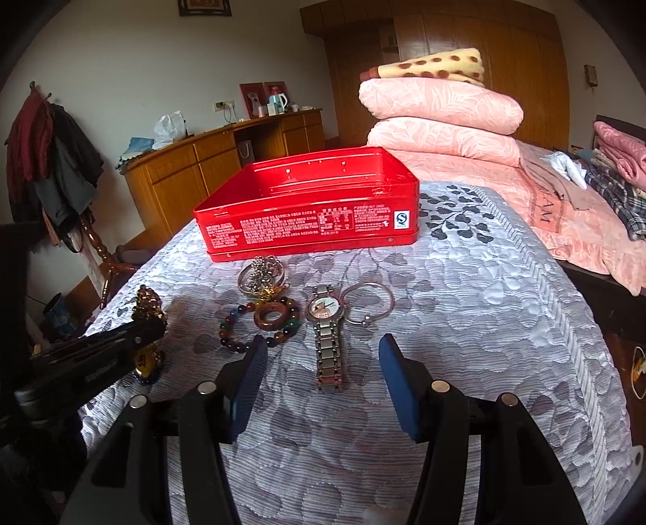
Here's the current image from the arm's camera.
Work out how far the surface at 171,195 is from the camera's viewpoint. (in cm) 133.6 cm
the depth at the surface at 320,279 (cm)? 23.3 cm
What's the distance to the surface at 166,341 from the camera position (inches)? 7.4 in
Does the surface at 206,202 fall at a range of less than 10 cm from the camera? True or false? false
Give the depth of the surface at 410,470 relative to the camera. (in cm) 9.3 cm
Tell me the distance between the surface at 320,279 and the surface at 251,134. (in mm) 2342 mm
